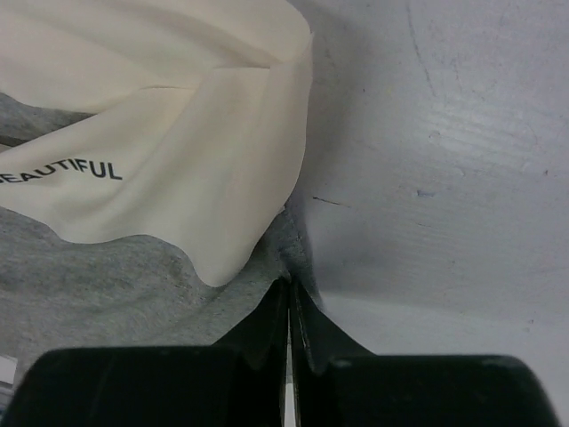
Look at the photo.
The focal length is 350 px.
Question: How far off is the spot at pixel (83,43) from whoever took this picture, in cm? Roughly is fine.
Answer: 10

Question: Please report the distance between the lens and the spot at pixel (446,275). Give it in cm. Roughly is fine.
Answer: 13

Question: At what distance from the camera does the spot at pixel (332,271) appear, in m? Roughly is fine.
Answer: 0.14

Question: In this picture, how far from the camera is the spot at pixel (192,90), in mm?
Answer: 102

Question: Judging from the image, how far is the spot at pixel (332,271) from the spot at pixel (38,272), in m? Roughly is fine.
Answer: 0.15

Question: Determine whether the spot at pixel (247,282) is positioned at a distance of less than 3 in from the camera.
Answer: No

